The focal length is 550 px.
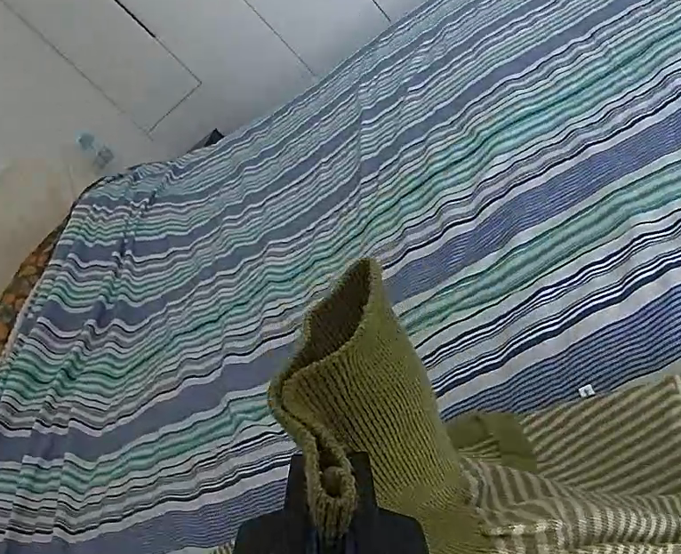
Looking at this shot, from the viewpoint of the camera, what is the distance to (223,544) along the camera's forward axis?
500 millimetres

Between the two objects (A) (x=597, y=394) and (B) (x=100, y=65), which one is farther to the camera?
(B) (x=100, y=65)

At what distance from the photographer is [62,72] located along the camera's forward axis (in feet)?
6.686

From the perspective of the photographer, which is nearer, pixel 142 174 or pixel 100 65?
pixel 142 174

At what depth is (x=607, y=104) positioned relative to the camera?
0.555 meters

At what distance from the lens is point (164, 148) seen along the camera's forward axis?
242.7cm

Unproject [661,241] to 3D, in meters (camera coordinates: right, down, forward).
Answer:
(0.260, -0.034, 0.389)

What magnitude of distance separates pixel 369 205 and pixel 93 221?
0.811 meters

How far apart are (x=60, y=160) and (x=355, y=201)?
1.291m

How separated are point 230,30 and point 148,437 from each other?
184.0 centimetres

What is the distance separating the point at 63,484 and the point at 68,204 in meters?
1.012

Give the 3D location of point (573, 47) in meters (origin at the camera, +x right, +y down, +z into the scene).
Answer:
(0.332, -0.334, 0.685)

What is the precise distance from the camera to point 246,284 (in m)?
0.865

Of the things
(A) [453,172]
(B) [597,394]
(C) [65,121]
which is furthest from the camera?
(C) [65,121]

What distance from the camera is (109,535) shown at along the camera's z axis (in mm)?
635

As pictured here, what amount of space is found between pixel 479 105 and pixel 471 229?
0.274 m

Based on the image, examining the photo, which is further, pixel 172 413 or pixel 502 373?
pixel 172 413

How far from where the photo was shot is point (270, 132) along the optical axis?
1.369 metres

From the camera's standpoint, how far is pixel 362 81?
1203mm

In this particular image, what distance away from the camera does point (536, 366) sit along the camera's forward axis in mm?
401

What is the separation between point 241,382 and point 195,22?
74.17 inches

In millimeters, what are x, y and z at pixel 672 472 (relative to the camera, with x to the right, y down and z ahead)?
(202, 112, 270)

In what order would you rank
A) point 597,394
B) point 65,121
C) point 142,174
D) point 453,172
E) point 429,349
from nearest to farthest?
point 597,394 → point 429,349 → point 453,172 → point 142,174 → point 65,121
